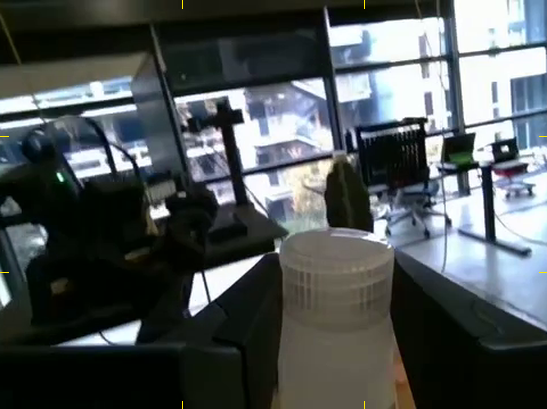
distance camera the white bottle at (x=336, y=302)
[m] 0.09 metres
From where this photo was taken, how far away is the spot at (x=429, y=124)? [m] 4.05 metres
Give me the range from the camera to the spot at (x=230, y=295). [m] 0.08 metres
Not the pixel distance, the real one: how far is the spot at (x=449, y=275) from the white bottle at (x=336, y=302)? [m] 2.86 metres
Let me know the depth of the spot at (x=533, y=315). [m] 1.96 metres
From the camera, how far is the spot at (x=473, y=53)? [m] 3.98 metres
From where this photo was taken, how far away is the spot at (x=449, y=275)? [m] 2.60 metres
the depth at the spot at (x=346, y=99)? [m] 3.86 metres
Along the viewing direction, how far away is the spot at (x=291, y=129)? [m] 3.80 metres
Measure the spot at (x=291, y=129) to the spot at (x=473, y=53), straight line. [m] 2.27 metres
